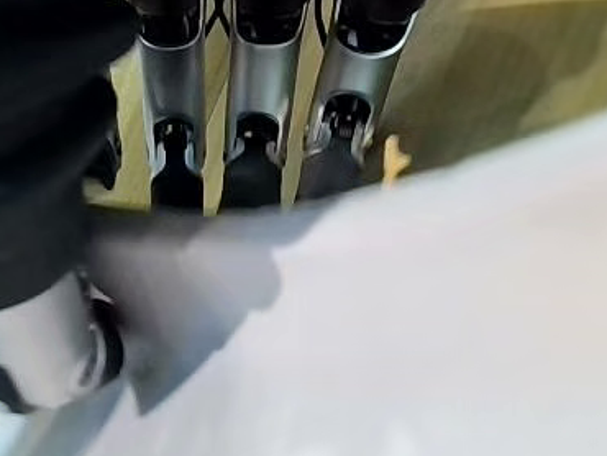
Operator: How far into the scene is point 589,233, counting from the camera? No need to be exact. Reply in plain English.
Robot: Roughly 10 cm.
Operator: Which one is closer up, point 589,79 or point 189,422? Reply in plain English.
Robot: Point 189,422 is the nearer one.
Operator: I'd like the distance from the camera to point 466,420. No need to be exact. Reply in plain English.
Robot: It's roughly 9 cm from the lens.
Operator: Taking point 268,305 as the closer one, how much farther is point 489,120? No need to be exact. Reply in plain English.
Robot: My estimate is 2 cm.
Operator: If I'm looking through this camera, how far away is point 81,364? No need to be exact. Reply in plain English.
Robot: I'd estimate 8 cm.
